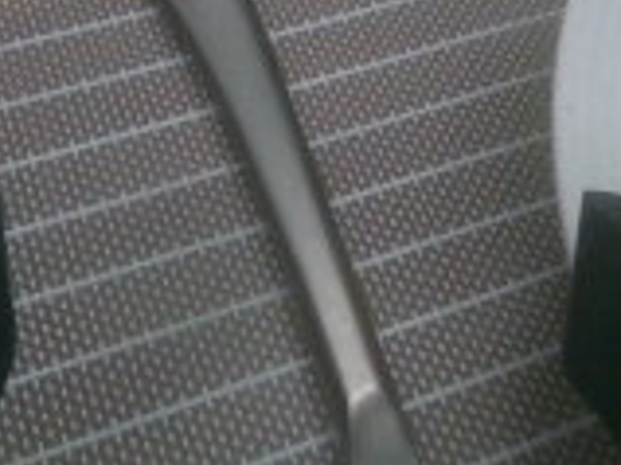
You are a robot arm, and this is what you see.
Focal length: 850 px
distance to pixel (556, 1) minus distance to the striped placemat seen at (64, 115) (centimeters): 3.2
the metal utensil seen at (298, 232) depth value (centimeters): 14.9
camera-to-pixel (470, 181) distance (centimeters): 16.4
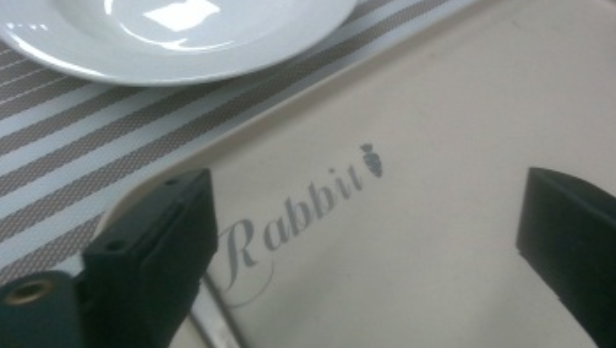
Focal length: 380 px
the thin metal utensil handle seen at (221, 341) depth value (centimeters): 14.5
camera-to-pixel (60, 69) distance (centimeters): 17.3
